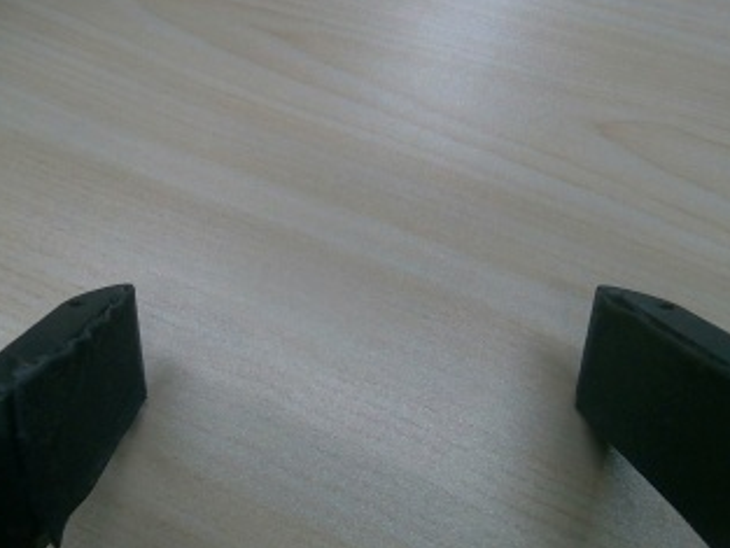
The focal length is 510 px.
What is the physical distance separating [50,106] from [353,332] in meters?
0.10

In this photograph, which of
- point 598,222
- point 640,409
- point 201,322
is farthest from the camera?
point 598,222

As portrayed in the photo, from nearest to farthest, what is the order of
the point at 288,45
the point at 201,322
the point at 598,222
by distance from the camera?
the point at 201,322 → the point at 598,222 → the point at 288,45

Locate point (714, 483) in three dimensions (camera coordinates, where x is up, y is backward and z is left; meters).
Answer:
(-0.025, -0.066, -0.042)

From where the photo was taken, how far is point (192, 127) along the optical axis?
0.13 metres

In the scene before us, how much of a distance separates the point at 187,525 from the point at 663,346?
8.0 cm

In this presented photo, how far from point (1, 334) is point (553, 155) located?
13.5 cm

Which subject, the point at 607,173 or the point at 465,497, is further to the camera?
the point at 607,173

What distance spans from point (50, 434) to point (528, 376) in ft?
0.28

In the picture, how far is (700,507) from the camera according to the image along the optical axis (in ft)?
0.22

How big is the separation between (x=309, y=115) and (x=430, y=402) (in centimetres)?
7.9

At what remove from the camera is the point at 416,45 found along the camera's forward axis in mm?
149

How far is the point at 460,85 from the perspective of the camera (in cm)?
14.3

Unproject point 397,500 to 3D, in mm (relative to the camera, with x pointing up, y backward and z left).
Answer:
(-41, -92, -6)

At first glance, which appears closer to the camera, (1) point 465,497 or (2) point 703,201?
(1) point 465,497

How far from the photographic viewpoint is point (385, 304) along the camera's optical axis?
109mm

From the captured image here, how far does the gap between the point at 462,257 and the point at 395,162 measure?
0.03m

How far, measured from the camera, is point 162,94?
5.20 inches

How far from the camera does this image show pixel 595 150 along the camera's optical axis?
13.6 centimetres

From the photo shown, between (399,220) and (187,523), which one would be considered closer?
(187,523)

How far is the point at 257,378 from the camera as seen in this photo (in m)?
0.10

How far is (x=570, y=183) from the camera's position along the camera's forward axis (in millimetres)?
130

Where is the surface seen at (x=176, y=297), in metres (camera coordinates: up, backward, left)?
(-0.005, -0.105, 0.040)
